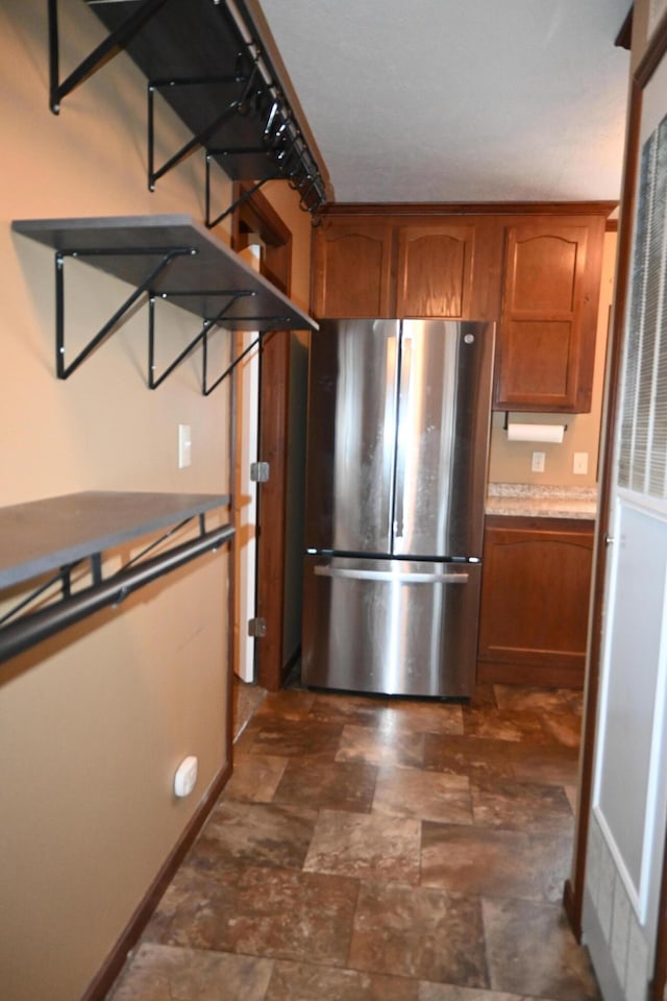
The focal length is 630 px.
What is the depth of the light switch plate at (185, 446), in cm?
170.6
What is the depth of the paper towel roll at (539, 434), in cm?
331.1
